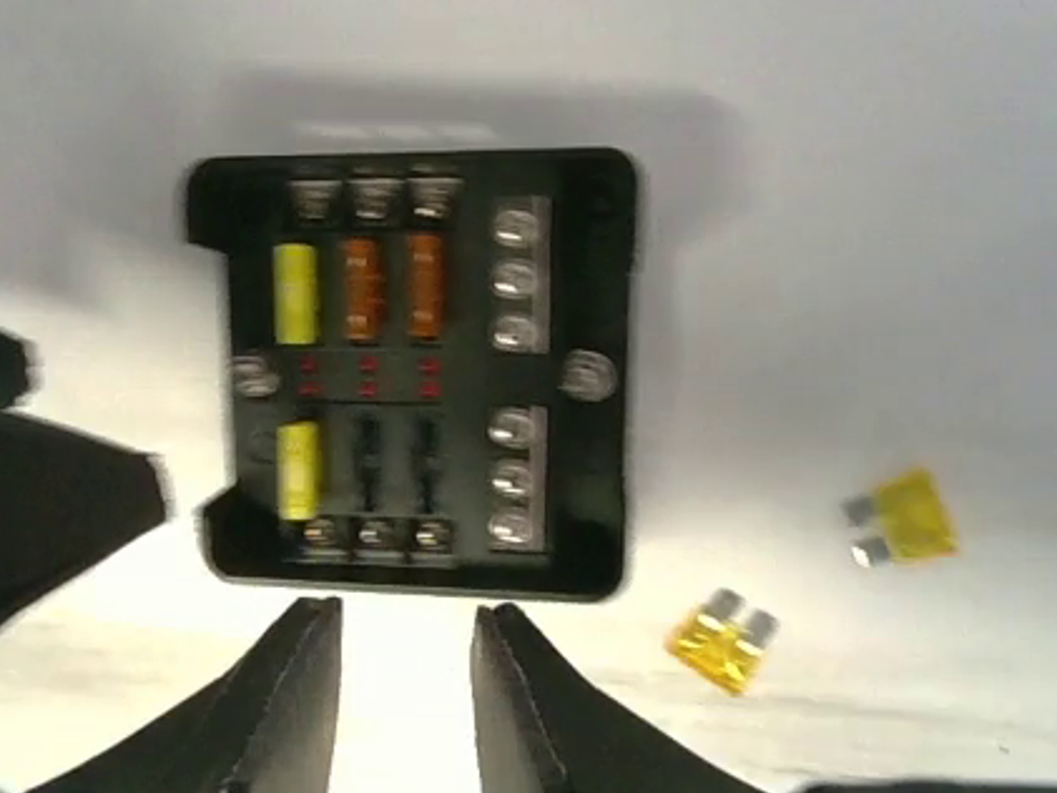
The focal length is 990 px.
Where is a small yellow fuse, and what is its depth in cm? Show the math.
Position in the image: (714, 641)
Opposite edges: (691, 617), (760, 660)
Span in the image = √((760 - 691)² + (660 - 617)²) = 81 px
Physical span ≈ 1.8 cm
Depth = focal length × physical span / span in the image = 990 × 1.8 / 81 = 22.0 cm
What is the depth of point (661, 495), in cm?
22.1
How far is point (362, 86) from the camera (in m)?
0.214
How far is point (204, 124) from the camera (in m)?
0.222
